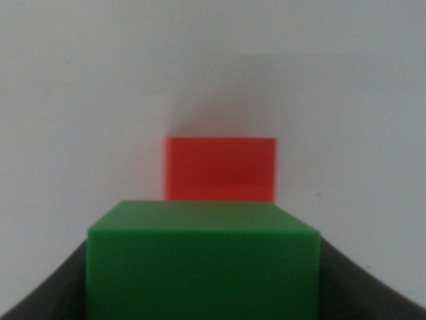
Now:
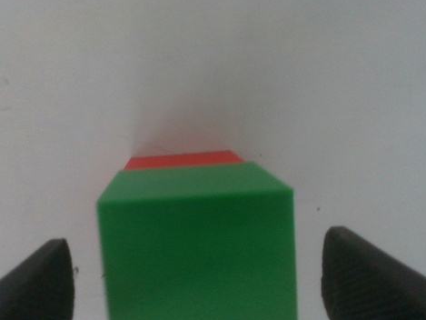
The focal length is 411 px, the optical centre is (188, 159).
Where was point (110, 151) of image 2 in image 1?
[147, 129]
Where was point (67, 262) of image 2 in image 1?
on the gripper
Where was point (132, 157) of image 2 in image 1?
[167, 137]
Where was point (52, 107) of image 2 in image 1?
[102, 88]
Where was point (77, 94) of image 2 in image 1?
[125, 79]
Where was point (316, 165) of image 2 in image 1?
[318, 156]
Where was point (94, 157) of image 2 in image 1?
[133, 134]
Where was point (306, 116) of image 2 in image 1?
[312, 114]
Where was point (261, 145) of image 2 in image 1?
[273, 136]
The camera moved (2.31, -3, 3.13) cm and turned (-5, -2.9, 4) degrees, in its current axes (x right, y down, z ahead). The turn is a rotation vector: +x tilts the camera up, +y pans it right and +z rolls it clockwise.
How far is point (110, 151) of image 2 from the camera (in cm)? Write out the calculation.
Same point in image 1: (147, 129)
Lens distortion: small
Corrected for the turn = (147, 129) rotated by (5, 2.9, -4) degrees = (164, 95)
Parallax in y = 95 − 151 = -56 px
Pixels from centre = 95 − 159 = -64 px
Depth = (focal length × move down − pixels from centre × move ahead) ÷ parallax = (411 × (-3) − (-64) × 3.13) ÷ (-56) = (-1233 − (-200.32)) ÷ (-56) = -1032.68 ÷ (-56) = 18.4 cm
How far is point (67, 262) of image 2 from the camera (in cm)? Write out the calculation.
Same point in image 1: it moves with the camera, so can't triangulate
Estimated depth ≈ 11.3 cm
